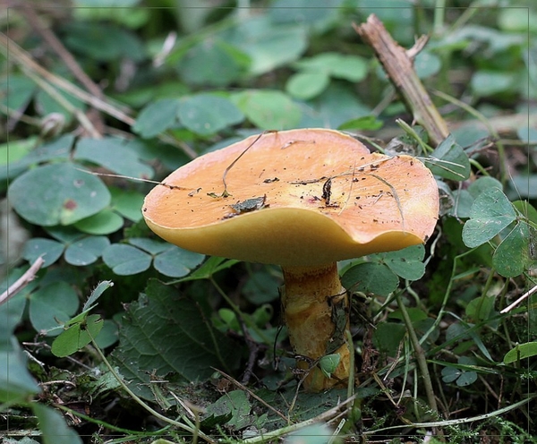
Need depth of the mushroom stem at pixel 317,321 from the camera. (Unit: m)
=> About 0.251 m.
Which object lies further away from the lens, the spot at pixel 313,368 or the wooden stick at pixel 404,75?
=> The wooden stick at pixel 404,75.
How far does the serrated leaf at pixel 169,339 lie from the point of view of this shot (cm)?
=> About 27.6 cm.
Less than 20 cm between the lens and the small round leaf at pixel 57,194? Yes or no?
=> No.
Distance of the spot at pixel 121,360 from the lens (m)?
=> About 0.266 m.
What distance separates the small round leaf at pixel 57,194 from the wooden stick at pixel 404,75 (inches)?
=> About 5.2 in.
